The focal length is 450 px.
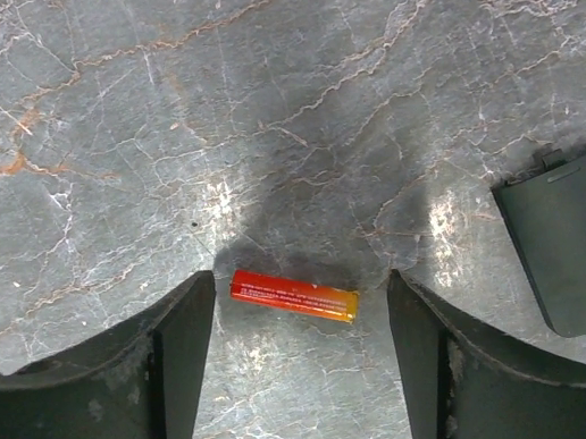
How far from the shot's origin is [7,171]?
0.161 meters

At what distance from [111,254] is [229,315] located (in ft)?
0.158

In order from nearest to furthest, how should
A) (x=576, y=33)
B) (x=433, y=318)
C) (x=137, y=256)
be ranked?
1. (x=433, y=318)
2. (x=576, y=33)
3. (x=137, y=256)

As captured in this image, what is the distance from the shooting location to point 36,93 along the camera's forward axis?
154mm

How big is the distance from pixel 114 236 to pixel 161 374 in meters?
0.077

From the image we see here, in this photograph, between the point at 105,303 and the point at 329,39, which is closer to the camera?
the point at 329,39

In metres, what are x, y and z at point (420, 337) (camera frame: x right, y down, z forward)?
(0.032, 0.030, 0.109)

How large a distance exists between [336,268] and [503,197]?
59 mm

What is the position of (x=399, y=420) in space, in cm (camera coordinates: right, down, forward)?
(3.9, 7.4, 16.0)

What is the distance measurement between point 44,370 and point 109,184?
0.303 feet

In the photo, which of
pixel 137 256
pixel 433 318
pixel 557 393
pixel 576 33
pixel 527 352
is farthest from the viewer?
pixel 137 256

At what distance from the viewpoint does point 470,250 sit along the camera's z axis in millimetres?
146

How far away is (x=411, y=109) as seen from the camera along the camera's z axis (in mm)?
141

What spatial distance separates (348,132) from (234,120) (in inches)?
1.48

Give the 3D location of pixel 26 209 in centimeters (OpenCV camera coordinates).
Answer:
(-9.6, -0.4, 16.2)

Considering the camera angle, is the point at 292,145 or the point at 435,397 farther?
the point at 292,145

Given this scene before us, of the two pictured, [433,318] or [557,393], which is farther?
[433,318]

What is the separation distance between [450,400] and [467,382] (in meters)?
0.012

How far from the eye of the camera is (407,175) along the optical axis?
145mm

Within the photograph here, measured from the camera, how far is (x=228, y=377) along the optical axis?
16.5 centimetres

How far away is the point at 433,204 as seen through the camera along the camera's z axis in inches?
5.71

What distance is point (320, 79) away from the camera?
143 millimetres

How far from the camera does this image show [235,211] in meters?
0.153
